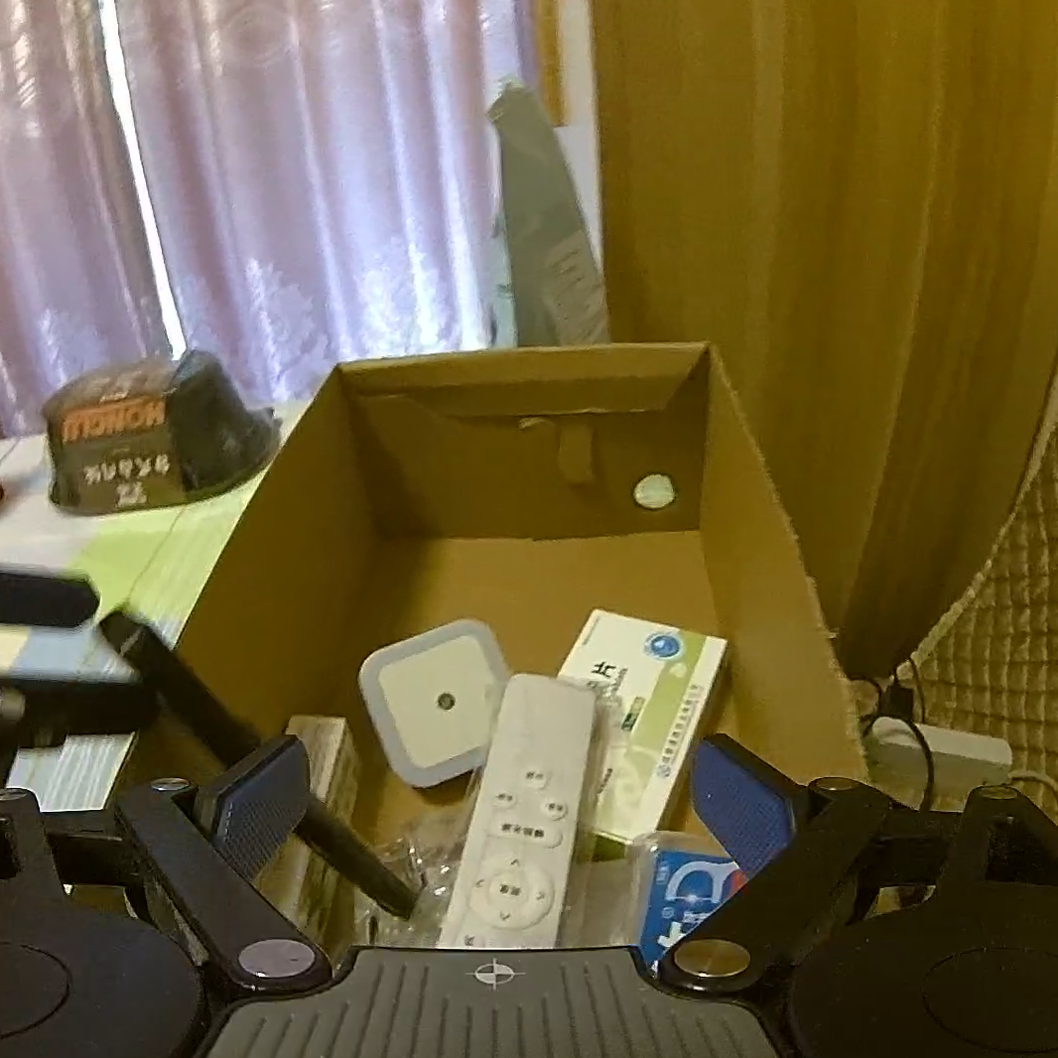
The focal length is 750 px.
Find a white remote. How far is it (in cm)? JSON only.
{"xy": [508, 889], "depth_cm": 23.7}
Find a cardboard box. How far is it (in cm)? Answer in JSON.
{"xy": [432, 491], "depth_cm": 44.4}
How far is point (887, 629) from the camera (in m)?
0.837
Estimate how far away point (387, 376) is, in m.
0.396
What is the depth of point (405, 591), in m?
0.434
